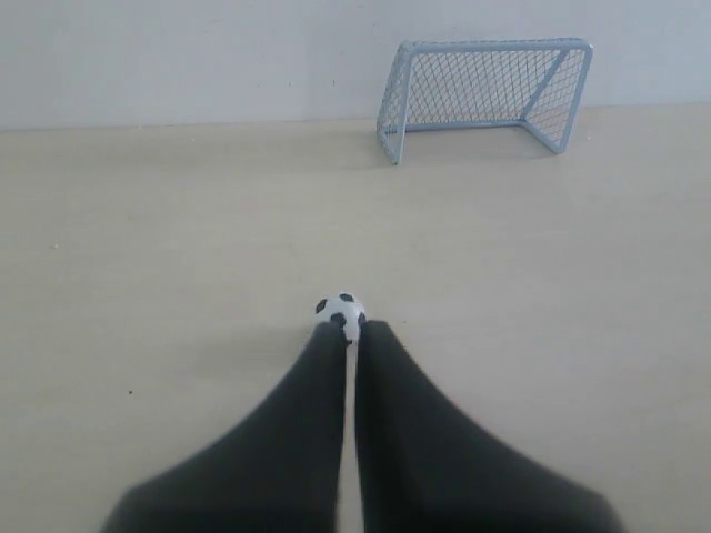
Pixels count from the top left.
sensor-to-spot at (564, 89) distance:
647 millimetres
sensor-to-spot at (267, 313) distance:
400 millimetres
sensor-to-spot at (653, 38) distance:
721 millimetres
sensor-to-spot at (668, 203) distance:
540 millimetres
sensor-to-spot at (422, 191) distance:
553 millimetres
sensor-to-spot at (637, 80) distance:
755 millimetres
